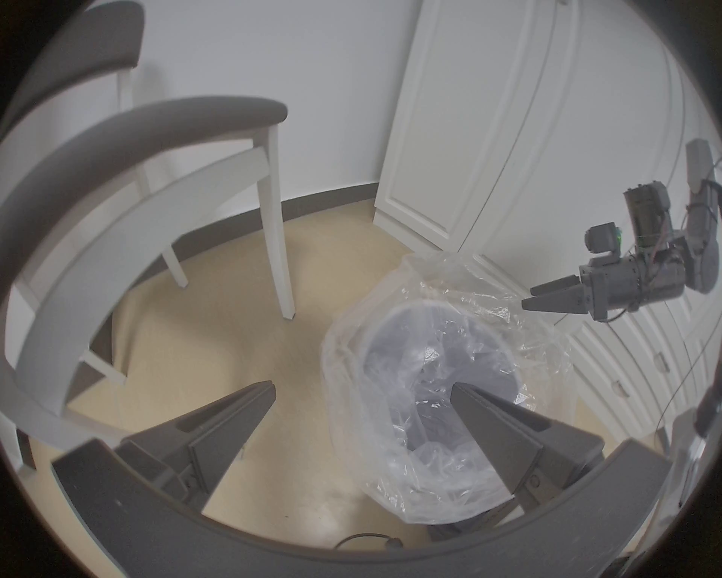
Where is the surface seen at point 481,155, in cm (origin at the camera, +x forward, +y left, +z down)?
(41.2, -33.5, -36.8)

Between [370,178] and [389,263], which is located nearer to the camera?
[389,263]

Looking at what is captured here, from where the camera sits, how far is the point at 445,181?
53.1 centimetres

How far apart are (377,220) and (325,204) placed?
255 millimetres

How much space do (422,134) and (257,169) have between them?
1.858 ft

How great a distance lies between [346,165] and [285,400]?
2.957ft

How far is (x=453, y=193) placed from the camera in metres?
0.53

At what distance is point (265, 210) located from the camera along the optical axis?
266 mm

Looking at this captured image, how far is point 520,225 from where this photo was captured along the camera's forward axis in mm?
423

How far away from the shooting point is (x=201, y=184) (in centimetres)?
11.9

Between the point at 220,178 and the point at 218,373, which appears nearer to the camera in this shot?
the point at 220,178

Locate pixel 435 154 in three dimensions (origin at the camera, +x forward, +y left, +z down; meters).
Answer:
(0.506, -0.235, -0.419)

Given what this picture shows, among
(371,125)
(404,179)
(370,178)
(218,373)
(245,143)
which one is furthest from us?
(370,178)

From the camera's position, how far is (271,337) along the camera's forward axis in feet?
1.43

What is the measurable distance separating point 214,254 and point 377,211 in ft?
2.19

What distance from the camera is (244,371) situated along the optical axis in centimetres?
37.0

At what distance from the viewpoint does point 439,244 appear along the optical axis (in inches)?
25.77

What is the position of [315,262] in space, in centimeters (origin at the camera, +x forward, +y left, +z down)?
(63.2, 14.9, -9.0)

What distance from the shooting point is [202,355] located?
366 millimetres

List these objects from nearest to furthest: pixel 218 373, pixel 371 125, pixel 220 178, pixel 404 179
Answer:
pixel 220 178 < pixel 218 373 < pixel 404 179 < pixel 371 125

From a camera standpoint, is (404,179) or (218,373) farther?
(404,179)

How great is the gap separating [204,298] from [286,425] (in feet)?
1.35

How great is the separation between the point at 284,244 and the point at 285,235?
1.372 ft
